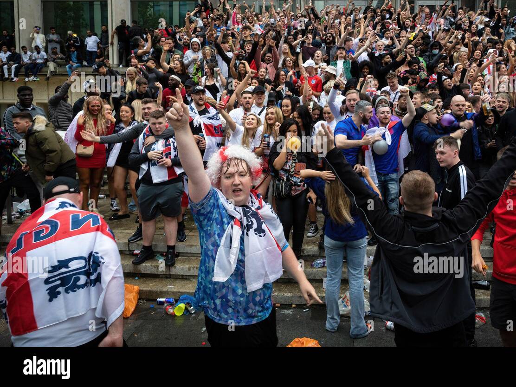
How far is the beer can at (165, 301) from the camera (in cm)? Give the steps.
Opposite edges: (156, 301), (175, 301)
Physical size ≈ 24.2 cm
Size in the image = 175 - 156 = 19 px
Focal length ≈ 380 px
Distance = focal length × physical size / size in the image = 380 × 24.2 / 19 = 484.0 cm
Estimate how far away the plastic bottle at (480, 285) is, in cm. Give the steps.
Opposite edges: (470, 283), (490, 285)
Physical size ≈ 25.8 cm
Size in the image = √((490 - 470)² + (285 - 283)²) = 20 px
Distance = focal length × physical size / size in the image = 380 × 25.8 / 20 = 490.2 cm
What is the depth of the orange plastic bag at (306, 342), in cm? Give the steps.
Opposite edges: (286, 345), (320, 345)
Physical size ≈ 33.1 cm
Size in the image = 320 - 286 = 34 px
Distance = focal length × physical size / size in the image = 380 × 33.1 / 34 = 369.9 cm
